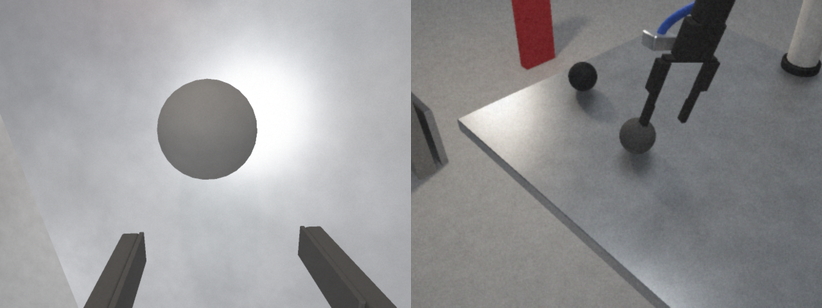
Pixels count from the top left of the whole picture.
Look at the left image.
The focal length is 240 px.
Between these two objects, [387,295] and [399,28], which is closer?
[399,28]

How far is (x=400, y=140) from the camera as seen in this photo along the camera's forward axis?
173mm

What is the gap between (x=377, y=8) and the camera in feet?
0.54

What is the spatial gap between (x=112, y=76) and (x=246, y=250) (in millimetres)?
188

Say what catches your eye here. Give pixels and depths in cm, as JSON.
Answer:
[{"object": "ball", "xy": [207, 129], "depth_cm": 13.2}]

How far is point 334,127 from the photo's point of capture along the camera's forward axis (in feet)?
0.59

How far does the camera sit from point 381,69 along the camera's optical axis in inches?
6.65

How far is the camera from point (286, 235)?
0.20 metres

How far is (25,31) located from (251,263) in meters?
0.29

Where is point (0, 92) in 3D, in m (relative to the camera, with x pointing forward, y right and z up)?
(0.233, -0.195, 0.059)

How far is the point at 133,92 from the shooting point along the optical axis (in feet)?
0.68

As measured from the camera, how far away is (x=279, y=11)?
0.18m

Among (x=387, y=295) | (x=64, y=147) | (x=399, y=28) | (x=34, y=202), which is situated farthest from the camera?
(x=34, y=202)

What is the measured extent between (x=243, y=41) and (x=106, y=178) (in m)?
0.17

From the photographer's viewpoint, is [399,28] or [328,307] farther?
[328,307]

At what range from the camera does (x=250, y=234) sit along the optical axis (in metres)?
0.20

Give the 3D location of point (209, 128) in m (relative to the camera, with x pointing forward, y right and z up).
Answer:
(0.132, 0.002, 0.014)

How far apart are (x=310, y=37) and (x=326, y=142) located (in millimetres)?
77
